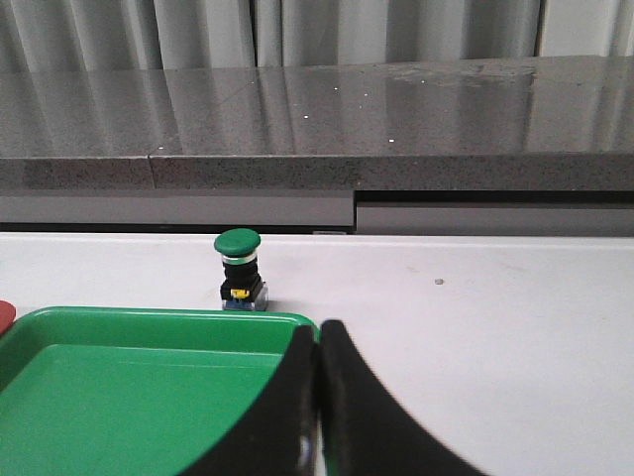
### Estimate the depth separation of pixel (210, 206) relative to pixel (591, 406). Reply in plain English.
Approximately 245 mm.

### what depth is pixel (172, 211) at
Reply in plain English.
About 580 mm.

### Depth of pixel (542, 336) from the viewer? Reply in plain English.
Depth: 392 mm.

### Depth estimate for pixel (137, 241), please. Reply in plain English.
Its depth is about 568 mm.

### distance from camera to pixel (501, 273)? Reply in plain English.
Maybe 475 mm.

